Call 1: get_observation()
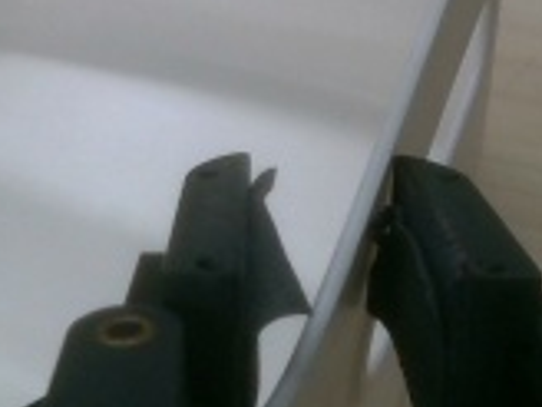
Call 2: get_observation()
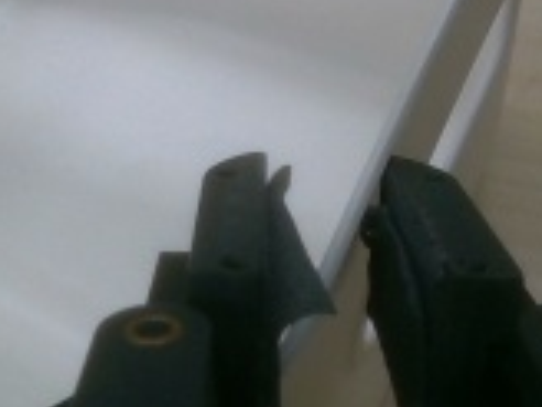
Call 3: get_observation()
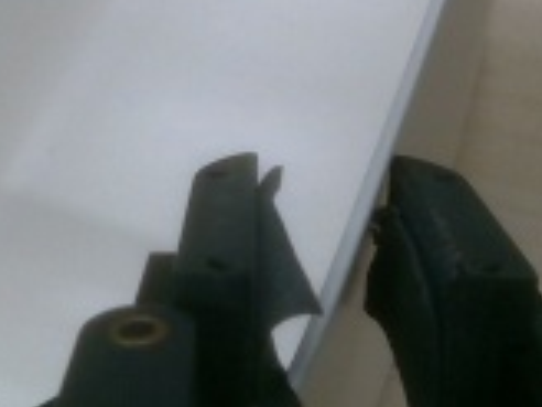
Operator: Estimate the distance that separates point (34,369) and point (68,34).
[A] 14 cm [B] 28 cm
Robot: [A] 14 cm
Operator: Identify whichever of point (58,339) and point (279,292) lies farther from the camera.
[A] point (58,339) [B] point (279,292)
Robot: [A] point (58,339)
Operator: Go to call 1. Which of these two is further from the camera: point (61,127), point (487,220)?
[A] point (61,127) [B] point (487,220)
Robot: [A] point (61,127)
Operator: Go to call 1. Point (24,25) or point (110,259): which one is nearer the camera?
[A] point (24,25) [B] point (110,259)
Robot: [B] point (110,259)
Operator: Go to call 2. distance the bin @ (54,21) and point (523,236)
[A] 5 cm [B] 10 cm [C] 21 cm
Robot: [C] 21 cm
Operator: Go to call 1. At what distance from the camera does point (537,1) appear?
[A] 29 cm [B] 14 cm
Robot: [A] 29 cm
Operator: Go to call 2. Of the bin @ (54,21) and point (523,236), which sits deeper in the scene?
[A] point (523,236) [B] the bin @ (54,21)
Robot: [B] the bin @ (54,21)
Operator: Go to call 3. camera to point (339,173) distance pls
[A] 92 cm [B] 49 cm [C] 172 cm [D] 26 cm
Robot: [D] 26 cm
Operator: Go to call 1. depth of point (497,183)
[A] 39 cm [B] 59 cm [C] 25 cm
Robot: [C] 25 cm
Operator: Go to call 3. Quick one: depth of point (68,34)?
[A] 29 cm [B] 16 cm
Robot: [A] 29 cm
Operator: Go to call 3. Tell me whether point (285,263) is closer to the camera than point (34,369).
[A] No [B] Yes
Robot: [B] Yes
